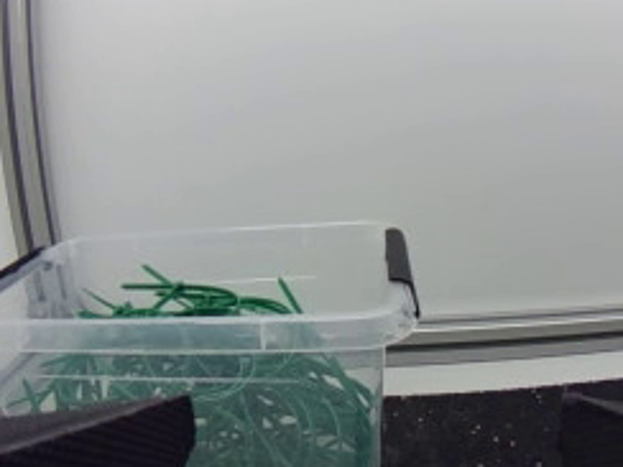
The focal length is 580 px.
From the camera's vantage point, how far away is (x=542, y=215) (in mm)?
567

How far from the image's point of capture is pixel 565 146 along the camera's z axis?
546mm

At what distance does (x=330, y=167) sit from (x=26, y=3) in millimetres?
375

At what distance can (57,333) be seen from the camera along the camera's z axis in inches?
11.55

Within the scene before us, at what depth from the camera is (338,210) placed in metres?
0.589

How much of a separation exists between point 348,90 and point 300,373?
345mm

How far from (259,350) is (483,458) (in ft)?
0.731

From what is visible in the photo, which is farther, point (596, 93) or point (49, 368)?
point (596, 93)

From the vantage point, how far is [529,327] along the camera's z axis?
1.819 ft

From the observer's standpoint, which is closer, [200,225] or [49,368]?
[49,368]

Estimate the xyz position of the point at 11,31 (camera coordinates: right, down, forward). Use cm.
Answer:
(-32.1, -21.3, 52.8)

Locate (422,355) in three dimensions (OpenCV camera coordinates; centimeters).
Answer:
(11.2, 12.5, 57.3)

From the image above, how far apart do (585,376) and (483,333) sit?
0.114 metres

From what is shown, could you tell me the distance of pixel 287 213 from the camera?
0.595 m

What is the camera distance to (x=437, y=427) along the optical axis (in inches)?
17.28

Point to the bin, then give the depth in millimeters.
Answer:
(345,276), 440 millimeters

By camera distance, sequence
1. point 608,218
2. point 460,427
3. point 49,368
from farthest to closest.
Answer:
point 608,218 → point 460,427 → point 49,368

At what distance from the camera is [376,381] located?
0.285m
